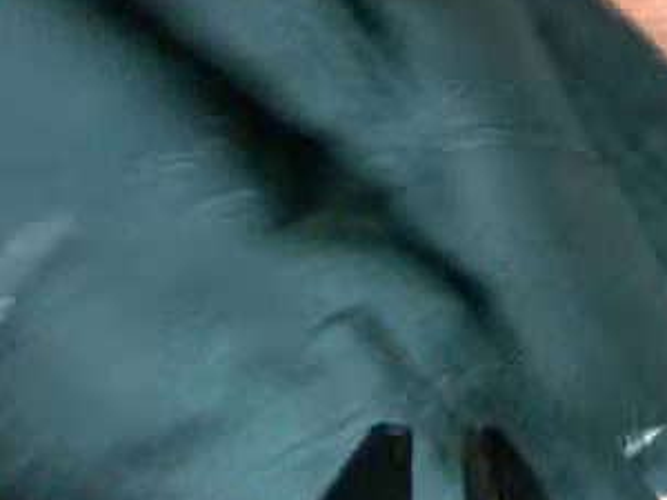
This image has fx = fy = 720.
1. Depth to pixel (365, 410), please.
About 145 mm.
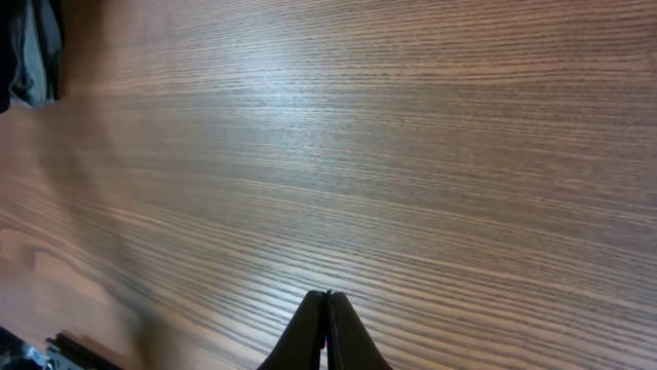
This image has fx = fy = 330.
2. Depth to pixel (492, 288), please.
About 216 mm.
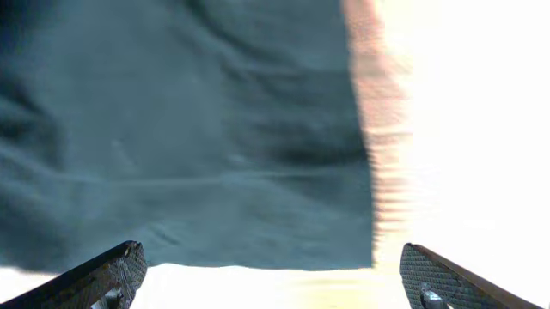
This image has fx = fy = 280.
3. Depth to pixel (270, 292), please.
About 261 mm.
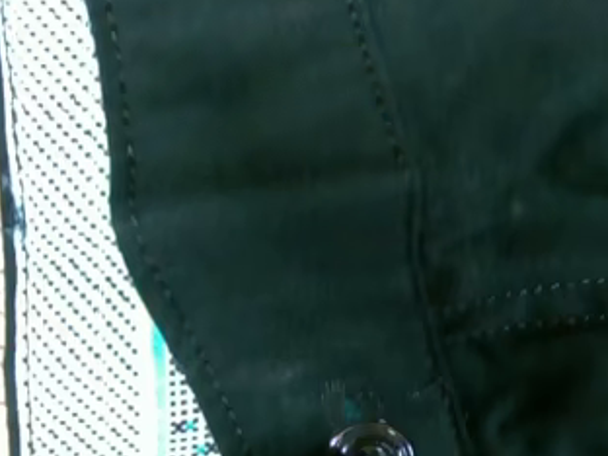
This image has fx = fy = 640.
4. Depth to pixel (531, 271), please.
About 117 mm.
